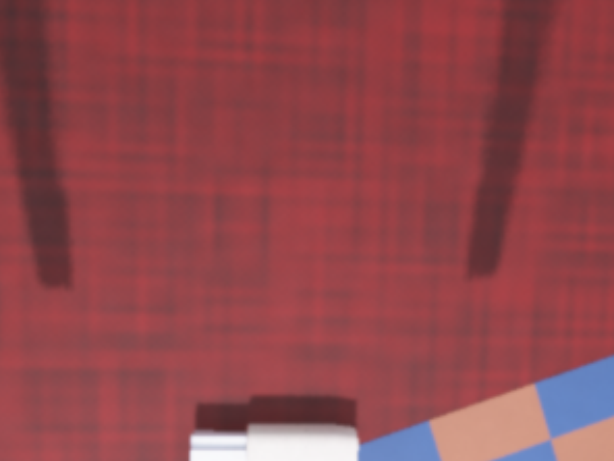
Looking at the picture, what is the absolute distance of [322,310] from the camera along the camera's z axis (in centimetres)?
24.8

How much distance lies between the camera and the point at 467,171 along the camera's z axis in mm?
251

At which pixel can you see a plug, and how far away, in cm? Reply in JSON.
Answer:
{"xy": [278, 455], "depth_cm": 23.4}

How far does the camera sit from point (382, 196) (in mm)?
250

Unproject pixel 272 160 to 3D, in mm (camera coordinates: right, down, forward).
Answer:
(-9, -19, 248)

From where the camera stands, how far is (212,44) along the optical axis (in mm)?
247

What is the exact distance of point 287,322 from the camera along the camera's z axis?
0.812ft

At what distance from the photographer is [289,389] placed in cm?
24.8

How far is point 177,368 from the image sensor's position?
0.245 metres

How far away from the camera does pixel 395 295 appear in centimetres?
25.0

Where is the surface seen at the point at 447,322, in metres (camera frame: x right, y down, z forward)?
(0.041, 0.027, 0.251)
